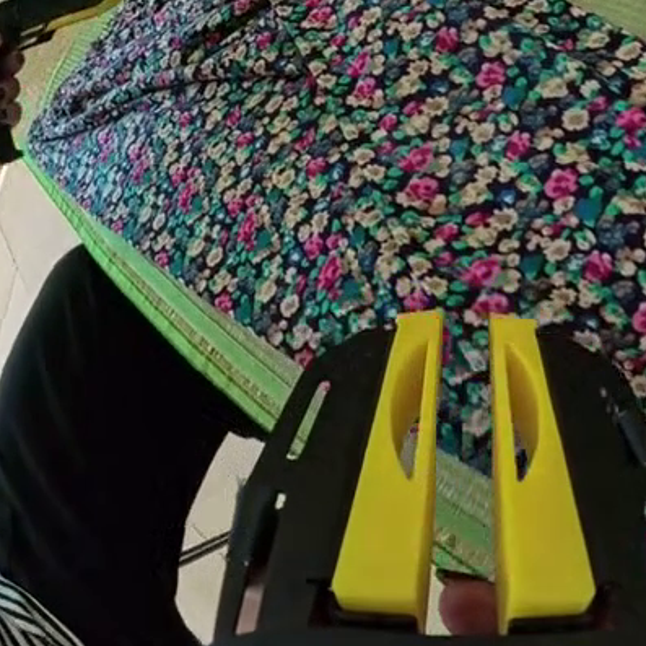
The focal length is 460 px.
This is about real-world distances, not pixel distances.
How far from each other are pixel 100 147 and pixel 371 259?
0.304m

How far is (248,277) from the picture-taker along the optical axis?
0.261 meters

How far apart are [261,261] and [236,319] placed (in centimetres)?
3.5

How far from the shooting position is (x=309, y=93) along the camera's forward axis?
25.5cm

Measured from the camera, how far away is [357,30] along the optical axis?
0.742 feet

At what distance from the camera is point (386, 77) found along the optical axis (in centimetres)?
21.6

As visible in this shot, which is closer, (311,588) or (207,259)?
(311,588)

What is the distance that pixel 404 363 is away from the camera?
0.096 metres

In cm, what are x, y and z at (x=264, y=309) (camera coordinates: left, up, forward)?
(3.2, 0.7, 25.2)

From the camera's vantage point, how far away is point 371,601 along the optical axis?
0.192ft

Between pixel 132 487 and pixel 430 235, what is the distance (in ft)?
0.902

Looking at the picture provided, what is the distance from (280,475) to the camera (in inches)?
3.11

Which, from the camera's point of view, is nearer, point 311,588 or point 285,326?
point 311,588

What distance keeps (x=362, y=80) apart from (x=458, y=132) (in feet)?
0.218

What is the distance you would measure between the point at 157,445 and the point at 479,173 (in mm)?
296

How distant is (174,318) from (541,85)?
0.247m

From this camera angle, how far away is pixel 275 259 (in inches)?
9.92

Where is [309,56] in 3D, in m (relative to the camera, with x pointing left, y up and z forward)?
(0.016, 0.152, 0.245)

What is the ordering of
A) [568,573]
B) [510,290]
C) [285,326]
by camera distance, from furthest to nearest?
1. [285,326]
2. [510,290]
3. [568,573]

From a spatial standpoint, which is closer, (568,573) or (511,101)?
(568,573)

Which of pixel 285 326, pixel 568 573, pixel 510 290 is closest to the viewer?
pixel 568 573

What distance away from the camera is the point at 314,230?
0.780 feet

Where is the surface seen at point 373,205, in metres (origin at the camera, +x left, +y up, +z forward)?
(-0.023, 0.057, 0.219)
